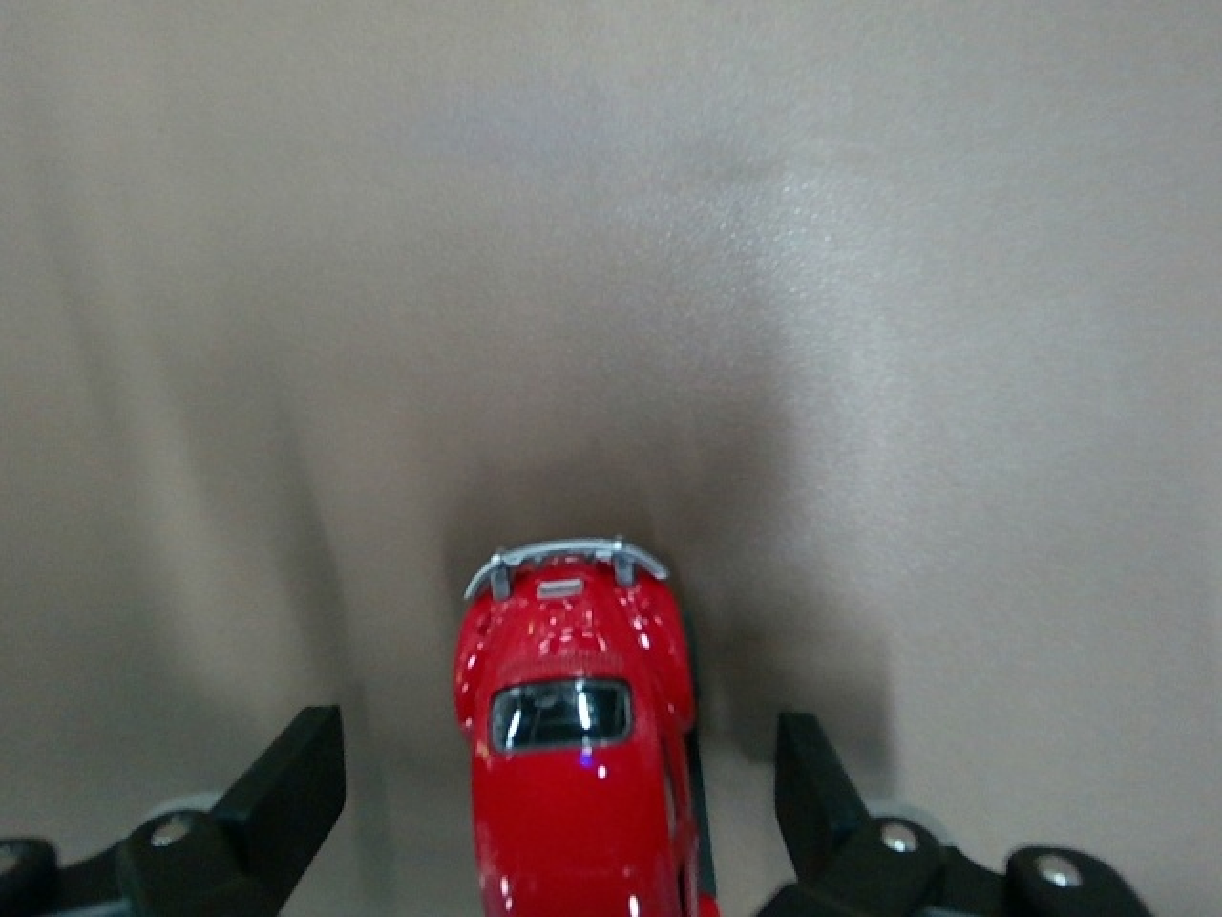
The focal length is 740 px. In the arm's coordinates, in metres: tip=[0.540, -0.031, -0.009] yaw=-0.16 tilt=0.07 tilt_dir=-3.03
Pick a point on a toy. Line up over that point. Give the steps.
Toy: pixel (575, 696)
Going straight down, the gripper lands at: (567, 730)
Error right in the picture ≈ 0.007 m
Error up in the picture ≈ 0.027 m
Picture right, in the arm's axes = (cos(yaw), sin(yaw)) = (cos(-0.16), sin(-0.16)) = (0.987, -0.159)
Picture up, in the arm's axes = (-sin(yaw), cos(yaw)) = (0.159, 0.987)
Move = error right * picture right + error up * picture up = 0.007 * (0.987, -0.159) + 0.027 * (0.159, 0.987) = (0.011, 0.026) m
New position = tip + move = (0.540, -0.031) + (0.011, 0.026) = (0.551, -0.005) m
Length of the move = sqrt(0.011^2 + 0.026^2) = 0.028 m
Lined up to begin with (within 0.02 m)? 0.028 >= 0.02, so no
